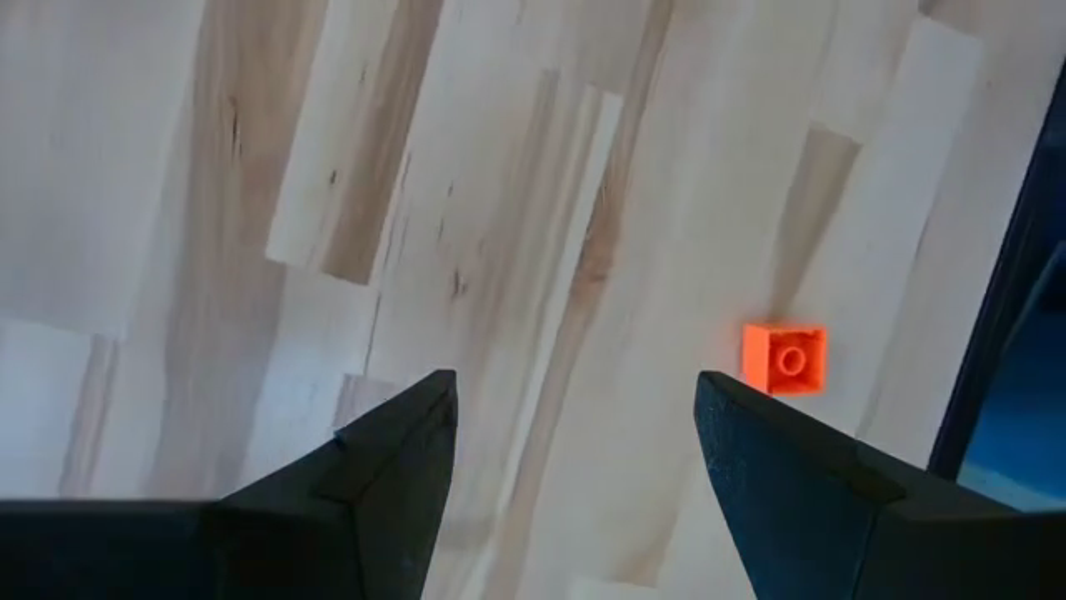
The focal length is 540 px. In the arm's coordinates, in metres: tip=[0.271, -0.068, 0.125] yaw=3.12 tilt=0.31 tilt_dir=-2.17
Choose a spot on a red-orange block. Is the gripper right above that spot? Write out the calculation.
Red-orange block: at (787, 349)
Spot straight below the gripper: (506, 320)
Error right in the image ≈ 0.129 m
Error up in the image ≈ -0.014 m
Image right, in the arm's axes = (cos(yaw), sin(yaw)) = (cos(3.12), sin(3.12)) = (-1.000, 0.022)
Image up, in the arm's axes = (-sin(yaw), cos(yaw)) = (-0.022, -1.000)
Move = error right × image right + error up × image up = 0.129 × (-1.000, 0.022) + (-0.014) × (-0.022, -1.000) = (-0.129, 0.017) m
Goal = tip + move = (0.271, -0.068) + (-0.129, 0.017) = (0.142, -0.051) m
Distance to move = √((-0.129)² + 0.017²) = 0.130 m
Lined up (within 0.02 m)? 0.130 ≥ 0.02, so no
